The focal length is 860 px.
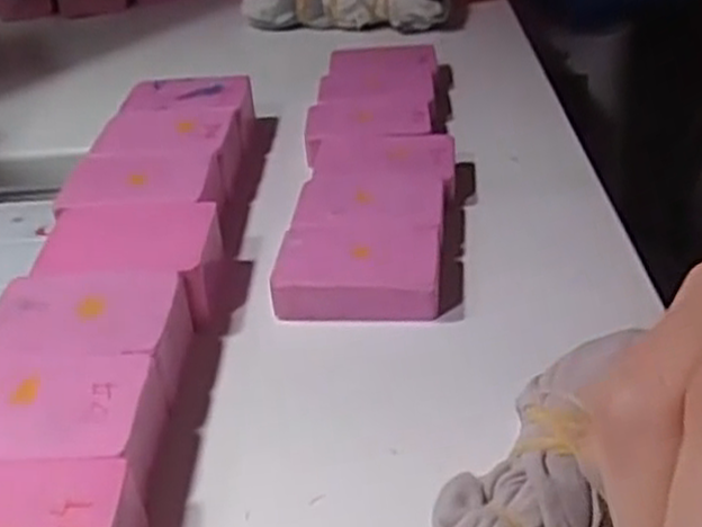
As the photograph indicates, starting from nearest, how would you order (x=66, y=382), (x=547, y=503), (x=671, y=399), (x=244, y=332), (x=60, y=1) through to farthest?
(x=671, y=399), (x=547, y=503), (x=66, y=382), (x=244, y=332), (x=60, y=1)

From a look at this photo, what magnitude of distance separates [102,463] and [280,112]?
30.9 cm

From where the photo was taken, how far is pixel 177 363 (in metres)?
0.314

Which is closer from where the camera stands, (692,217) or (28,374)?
(28,374)

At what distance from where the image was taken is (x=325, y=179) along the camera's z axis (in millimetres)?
421

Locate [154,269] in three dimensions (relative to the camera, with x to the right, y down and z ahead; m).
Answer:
(-0.078, 0.002, 0.343)

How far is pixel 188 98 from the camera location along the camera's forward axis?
473 millimetres

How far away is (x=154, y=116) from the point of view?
46.0cm

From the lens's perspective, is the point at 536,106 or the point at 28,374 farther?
the point at 536,106

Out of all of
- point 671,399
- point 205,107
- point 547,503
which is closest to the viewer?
point 671,399

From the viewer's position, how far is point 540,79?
21.05 inches

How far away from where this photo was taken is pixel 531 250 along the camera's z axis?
1.275 feet

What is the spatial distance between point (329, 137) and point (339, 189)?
0.052m

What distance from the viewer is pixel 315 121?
467mm

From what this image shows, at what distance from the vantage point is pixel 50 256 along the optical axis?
1.165 ft

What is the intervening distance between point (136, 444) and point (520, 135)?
0.284m

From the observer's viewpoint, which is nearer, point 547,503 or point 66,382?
point 547,503

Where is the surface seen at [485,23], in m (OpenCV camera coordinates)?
(0.097, -0.174, 0.617)

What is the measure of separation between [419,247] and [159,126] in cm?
16.7

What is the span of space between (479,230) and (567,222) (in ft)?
0.139

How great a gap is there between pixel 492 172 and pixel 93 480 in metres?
0.263

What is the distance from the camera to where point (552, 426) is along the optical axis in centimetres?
25.2

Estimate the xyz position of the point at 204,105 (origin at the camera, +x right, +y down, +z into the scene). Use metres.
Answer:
(-0.079, -0.085, 0.462)
